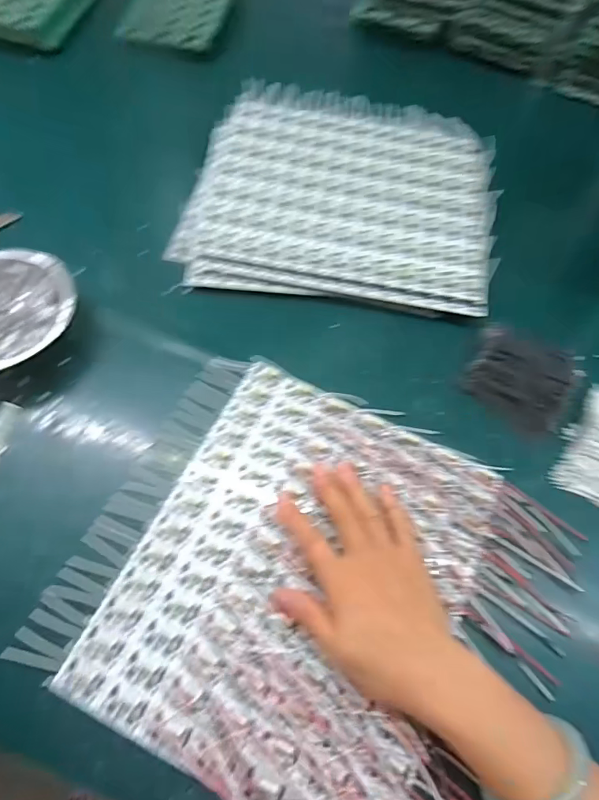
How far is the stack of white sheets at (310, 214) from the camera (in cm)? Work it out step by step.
Edge pixels: (174, 229), (497, 263)
Actual size: about 35.7 cm
Size in the image = sqrt((497 - 174)^2 + (263 - 229)^2) = 325 px
Focal length: about 470 px
Distance from the camera = focal length * actual size / size in the image = 470 * 35.7 / 325 = 51.6 cm
